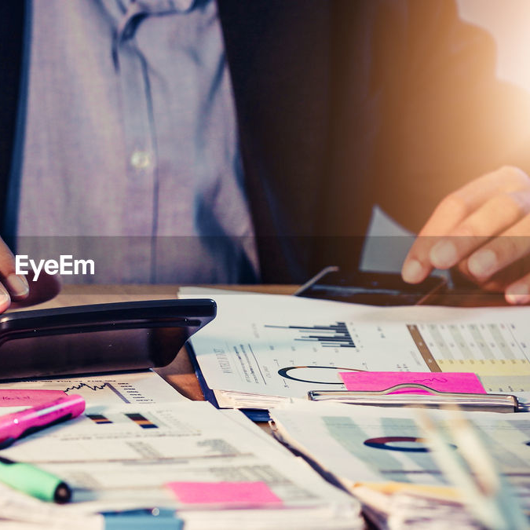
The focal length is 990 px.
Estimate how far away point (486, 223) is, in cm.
82.4
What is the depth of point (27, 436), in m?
0.47
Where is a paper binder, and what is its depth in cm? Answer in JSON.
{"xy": [422, 400], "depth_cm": 56.2}
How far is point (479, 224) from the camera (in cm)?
82.5
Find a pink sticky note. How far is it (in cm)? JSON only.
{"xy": [413, 378], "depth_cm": 61.0}
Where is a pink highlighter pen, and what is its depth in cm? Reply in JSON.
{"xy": [21, 423], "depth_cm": 46.7}
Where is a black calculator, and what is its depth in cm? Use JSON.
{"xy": [40, 338], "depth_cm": 56.9}
